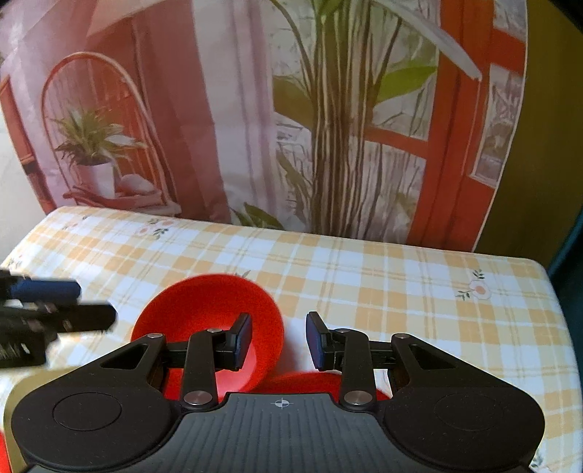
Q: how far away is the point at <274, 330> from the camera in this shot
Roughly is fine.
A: 0.19m
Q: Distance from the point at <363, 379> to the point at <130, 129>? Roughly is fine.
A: 0.50m
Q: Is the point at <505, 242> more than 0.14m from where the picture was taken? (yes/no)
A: yes
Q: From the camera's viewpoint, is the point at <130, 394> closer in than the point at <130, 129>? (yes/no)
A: yes
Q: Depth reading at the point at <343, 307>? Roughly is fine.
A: 0.25m
